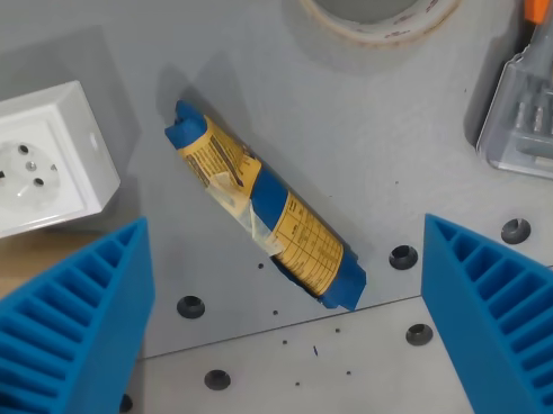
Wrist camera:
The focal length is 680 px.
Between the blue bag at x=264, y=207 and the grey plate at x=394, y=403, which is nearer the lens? Closer: the blue bag
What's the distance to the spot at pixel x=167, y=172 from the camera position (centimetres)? The depth is 40.1 cm.
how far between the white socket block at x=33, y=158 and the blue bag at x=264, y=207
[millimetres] roughly 124 mm
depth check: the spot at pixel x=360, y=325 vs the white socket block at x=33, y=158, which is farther the spot at pixel x=360, y=325
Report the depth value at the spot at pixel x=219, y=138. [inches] The camera is 14.3 in from the spot at pixel x=219, y=138.
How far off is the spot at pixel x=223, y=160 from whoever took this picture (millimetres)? The camera is 366 mm from the spot at pixel x=223, y=160.
